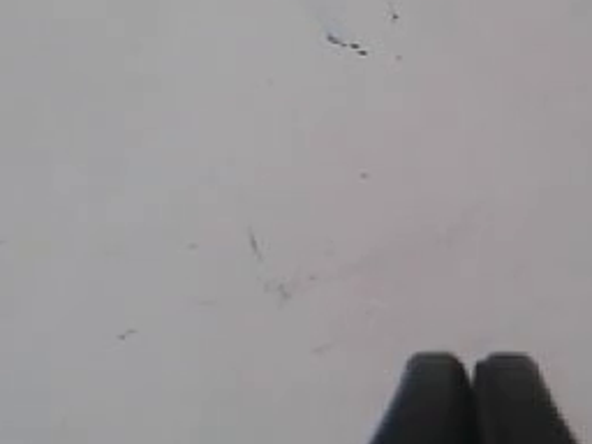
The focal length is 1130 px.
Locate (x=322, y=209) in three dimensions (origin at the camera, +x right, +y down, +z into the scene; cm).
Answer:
(0.6, -0.3, 27.5)

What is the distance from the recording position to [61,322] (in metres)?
0.267

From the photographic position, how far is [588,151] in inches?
10.74

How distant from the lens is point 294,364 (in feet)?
0.817

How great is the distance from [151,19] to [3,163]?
0.060 m

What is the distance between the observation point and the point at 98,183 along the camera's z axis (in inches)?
11.53

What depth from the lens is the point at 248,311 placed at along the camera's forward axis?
260 millimetres

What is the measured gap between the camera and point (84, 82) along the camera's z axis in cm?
31.8

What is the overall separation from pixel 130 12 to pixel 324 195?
0.312 feet

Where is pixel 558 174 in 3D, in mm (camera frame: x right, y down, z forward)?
(63, -11, 270)

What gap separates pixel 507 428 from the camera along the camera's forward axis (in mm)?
97

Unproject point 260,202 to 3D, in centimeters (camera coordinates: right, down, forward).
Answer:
(-0.9, -0.5, 28.0)

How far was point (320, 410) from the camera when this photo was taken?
9.48 inches

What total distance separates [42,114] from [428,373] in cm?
21.9

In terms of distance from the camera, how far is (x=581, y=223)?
25.9 cm
